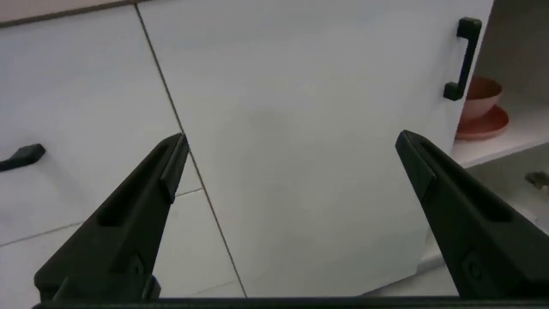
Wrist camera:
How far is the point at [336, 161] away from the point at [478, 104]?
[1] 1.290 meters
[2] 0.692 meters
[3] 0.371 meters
[3]
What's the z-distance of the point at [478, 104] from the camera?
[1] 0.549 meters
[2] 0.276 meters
[1]
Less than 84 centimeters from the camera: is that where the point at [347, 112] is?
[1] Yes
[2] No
[1]
